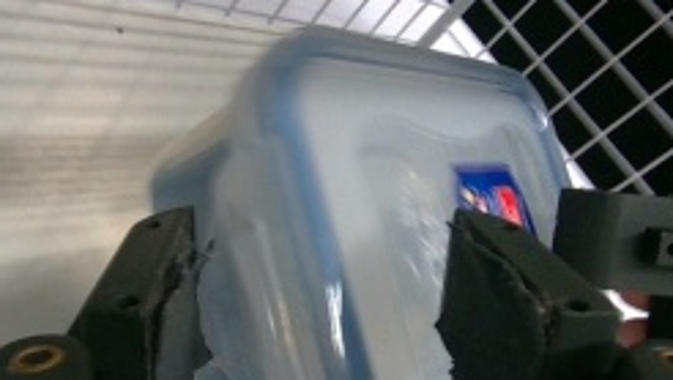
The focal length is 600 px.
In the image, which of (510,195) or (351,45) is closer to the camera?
(351,45)

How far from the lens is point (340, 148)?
9.5 centimetres

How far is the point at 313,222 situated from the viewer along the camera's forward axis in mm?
85

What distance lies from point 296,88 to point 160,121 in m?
0.10

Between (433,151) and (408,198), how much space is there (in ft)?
0.07

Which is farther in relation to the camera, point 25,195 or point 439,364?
point 25,195

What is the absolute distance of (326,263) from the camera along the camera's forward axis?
84mm

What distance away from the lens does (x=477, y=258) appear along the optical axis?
9.0 cm

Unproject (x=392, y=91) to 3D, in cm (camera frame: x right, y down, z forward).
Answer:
(1.0, -1.9, 12.0)

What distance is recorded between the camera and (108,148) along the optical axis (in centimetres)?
16.0

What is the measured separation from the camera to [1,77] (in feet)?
0.49

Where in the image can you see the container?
(346, 184)

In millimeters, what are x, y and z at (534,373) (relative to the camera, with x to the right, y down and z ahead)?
(24, 22, 74)

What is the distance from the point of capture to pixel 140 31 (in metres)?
0.20

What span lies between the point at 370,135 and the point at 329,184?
18mm

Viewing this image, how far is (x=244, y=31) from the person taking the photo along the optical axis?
9.74 inches

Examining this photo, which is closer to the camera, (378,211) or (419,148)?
(378,211)

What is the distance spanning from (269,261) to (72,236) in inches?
2.86
